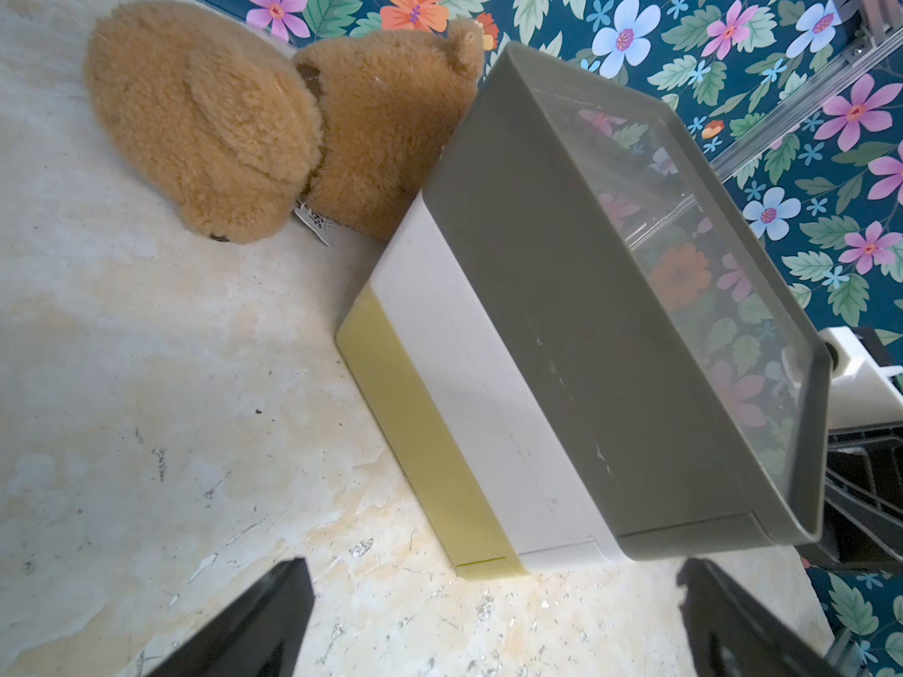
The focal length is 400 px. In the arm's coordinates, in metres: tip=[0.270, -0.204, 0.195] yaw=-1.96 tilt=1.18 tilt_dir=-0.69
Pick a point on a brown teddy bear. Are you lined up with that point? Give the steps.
Brown teddy bear: at (239, 126)
Spot straight below the gripper: (305, 621)
Offset right in the image ≈ -0.113 m
Offset up in the image ≈ 0.195 m
Image right, in the arm's axes = (cos(yaw), sin(yaw)) = (cos(-1.96), sin(-1.96)) = (-0.379, -0.925)
Image up, in the arm's axes = (-sin(yaw), cos(yaw)) = (0.925, -0.379)
Move = offset right × image right + offset up × image up = -0.113 × (-0.379, -0.925) + 0.195 × (0.925, -0.379) = (0.223, 0.031) m
Target = tip + move = (0.270, -0.204) + (0.223, 0.031) = (0.493, -0.173) m
Distance to move = √(0.223² + 0.031²) = 0.225 m
Lined up (within 0.02 m)? 0.225 ≥ 0.02, so no
